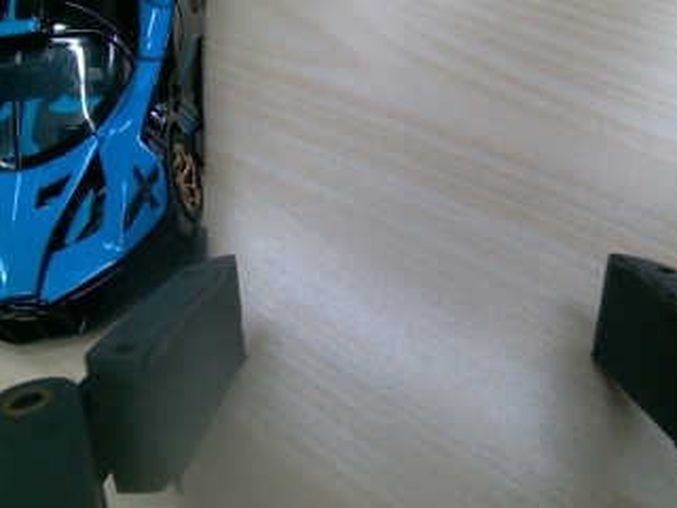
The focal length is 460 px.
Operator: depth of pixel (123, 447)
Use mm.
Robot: 64 mm
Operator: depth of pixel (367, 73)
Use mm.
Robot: 145 mm
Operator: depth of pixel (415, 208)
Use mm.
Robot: 120 mm
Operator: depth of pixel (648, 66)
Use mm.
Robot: 138 mm
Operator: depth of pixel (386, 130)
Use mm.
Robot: 133 mm
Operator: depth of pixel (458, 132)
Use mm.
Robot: 131 mm
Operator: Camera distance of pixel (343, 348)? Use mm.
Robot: 105 mm
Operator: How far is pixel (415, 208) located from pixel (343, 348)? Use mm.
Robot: 41 mm
